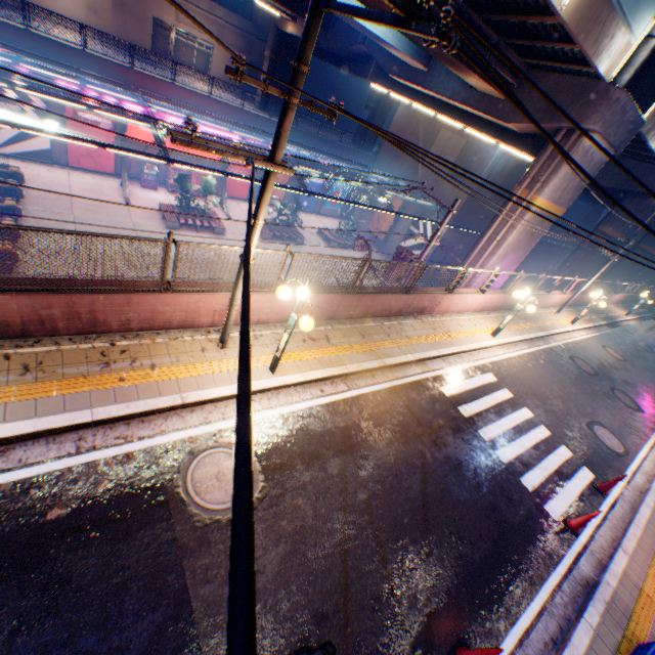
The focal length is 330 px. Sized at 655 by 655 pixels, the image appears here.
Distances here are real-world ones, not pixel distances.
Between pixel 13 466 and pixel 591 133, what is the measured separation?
19719 mm

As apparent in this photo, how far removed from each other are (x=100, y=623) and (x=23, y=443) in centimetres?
273

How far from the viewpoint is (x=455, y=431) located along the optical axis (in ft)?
28.9

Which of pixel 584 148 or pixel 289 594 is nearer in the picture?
pixel 289 594

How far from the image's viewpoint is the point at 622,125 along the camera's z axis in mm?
13406

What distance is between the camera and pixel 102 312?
622 centimetres

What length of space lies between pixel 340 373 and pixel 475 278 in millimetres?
12075

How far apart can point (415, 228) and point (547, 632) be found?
2894cm

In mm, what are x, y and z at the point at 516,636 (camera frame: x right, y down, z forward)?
(3169, 5178, 5496)

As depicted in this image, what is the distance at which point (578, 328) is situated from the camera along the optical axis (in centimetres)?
2012

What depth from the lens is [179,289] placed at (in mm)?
6680

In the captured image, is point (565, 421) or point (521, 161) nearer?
point (565, 421)

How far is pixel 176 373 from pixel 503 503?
7.80 m

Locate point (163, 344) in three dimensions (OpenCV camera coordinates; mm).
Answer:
(-3489, 359, 6957)

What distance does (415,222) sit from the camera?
1195 inches

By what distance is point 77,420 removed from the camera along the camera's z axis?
5184 mm

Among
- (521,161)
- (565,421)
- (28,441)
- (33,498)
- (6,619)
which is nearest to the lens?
(6,619)

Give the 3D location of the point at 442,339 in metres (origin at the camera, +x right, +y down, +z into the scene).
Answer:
(4.23, 0.43, 12.03)

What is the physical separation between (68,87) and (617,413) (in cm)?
3400

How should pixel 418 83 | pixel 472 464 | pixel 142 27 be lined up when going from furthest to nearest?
pixel 142 27 → pixel 418 83 → pixel 472 464

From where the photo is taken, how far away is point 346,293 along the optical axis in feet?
31.0

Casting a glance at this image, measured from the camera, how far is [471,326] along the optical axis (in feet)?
45.6

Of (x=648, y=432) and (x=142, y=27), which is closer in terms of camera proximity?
(x=648, y=432)
